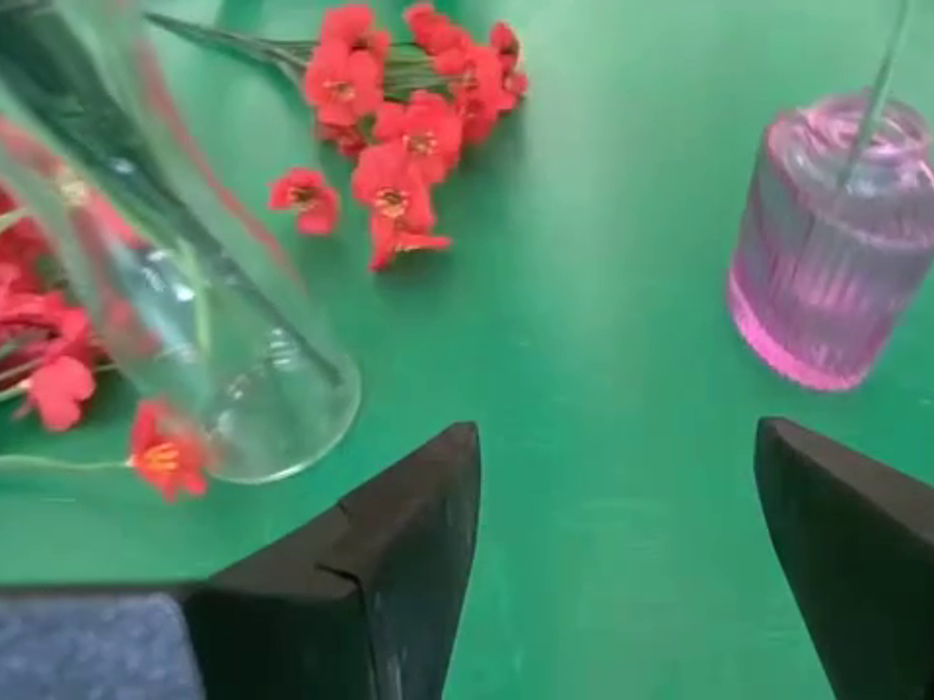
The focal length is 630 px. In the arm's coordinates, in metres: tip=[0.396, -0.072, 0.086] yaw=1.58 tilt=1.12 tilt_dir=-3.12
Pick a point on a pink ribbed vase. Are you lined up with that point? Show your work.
Pink ribbed vase: pixel (839, 245)
Spot straight below the gripper: (596, 633)
Offset right in the image ≈ 0.071 m
Offset up in the image ≈ 0.084 m
Image right, in the arm's axes = (cos(yaw), sin(yaw)) = (cos(1.58), sin(1.58)) = (-0.009, 1.000)
Image up, in the arm's axes = (-sin(yaw), cos(yaw)) = (-1.000, -0.009)
Move = offset right * image right + offset up * image up = 0.071 * (-0.009, 1.000) + 0.084 * (-1.000, -0.009) = (-0.085, 0.070) m
Goal = tip + move = (0.396, -0.072) + (-0.085, 0.070) = (0.311, -0.002) m
Length of the move = sqrt((-0.085)^2 + 0.070^2) = 0.110 m
Lined up (within 0.02 m)? 0.110 >= 0.02, so no
